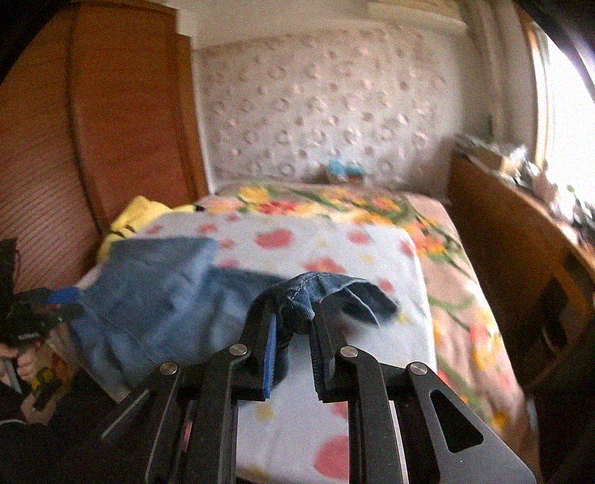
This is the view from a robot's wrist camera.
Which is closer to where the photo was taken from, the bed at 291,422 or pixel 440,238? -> Going with the bed at 291,422.
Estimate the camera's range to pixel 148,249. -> I'd say 34.6 centimeters.
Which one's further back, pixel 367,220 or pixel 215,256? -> Pixel 367,220, by depth.
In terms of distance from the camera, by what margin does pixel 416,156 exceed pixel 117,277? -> Around 136.0 centimeters deeper.
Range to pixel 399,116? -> Its depth is about 154.8 centimeters.
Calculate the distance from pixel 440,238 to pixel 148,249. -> It's about 106.8 centimeters.
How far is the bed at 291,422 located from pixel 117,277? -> ~36.6 centimeters
